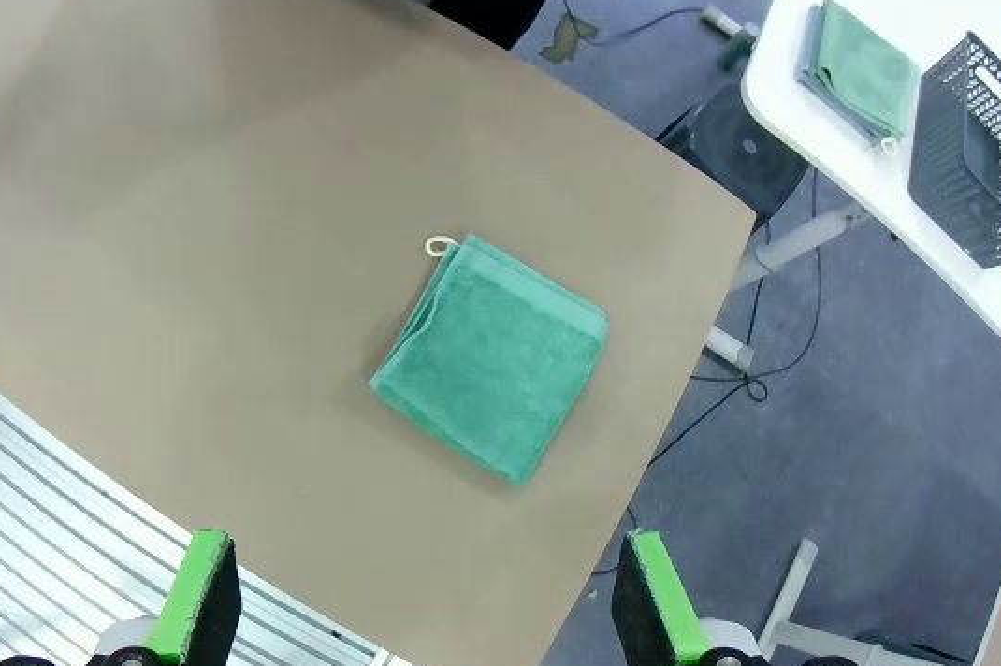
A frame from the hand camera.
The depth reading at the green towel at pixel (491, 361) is 60.8 centimetres.
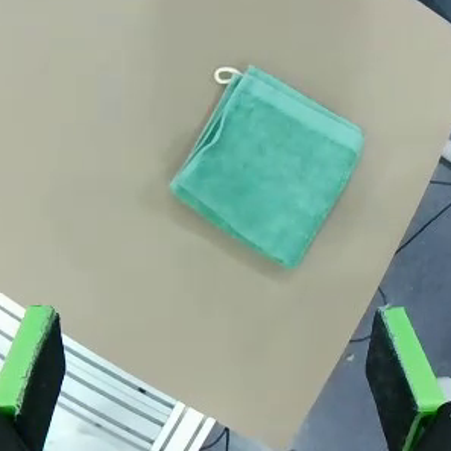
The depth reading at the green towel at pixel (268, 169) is 60.7 centimetres.
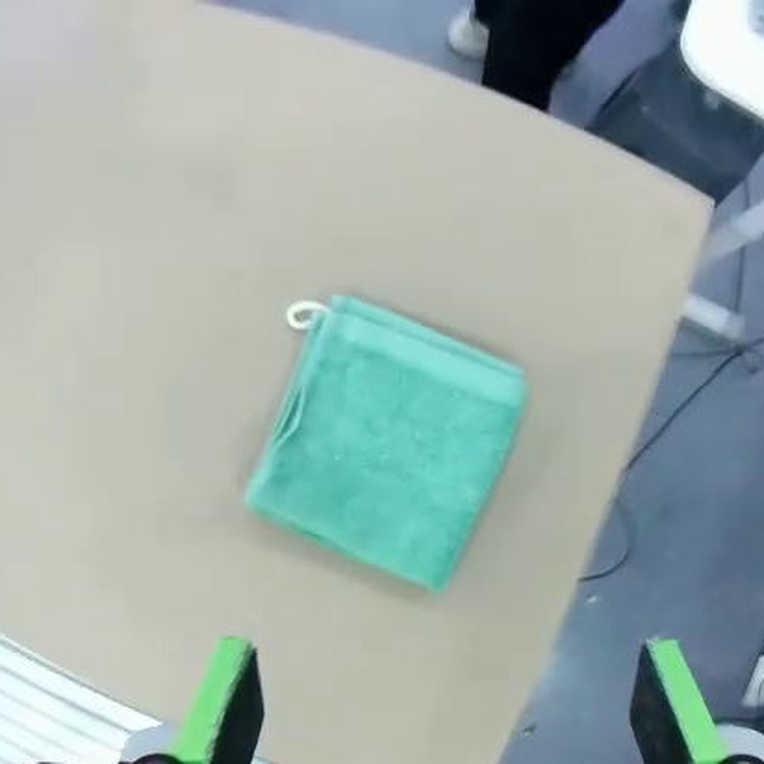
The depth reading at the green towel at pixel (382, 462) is 49.3 centimetres.
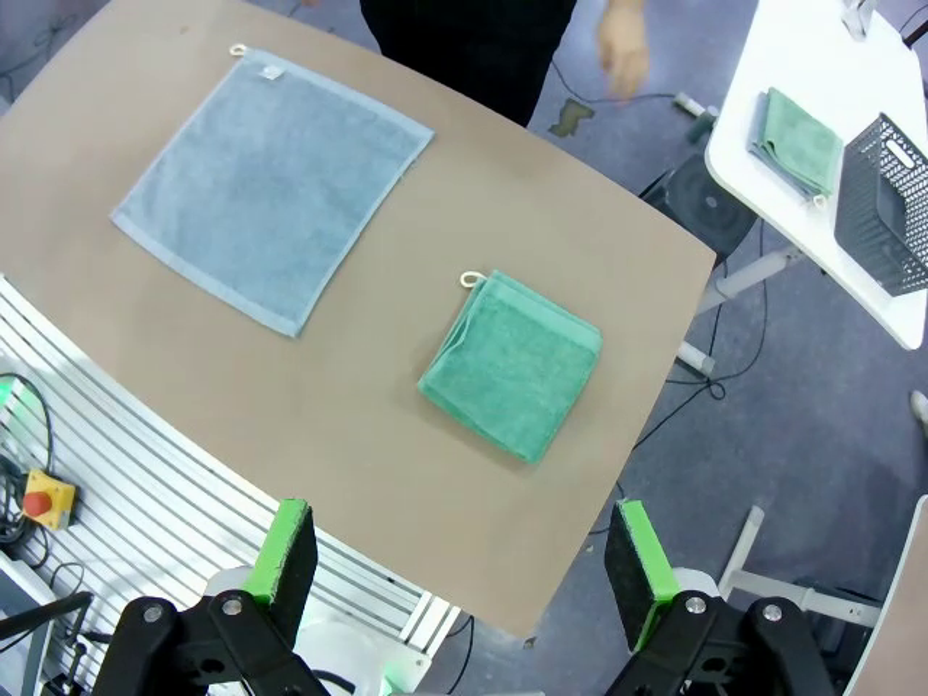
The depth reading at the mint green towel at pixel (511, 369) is 60.6 centimetres.
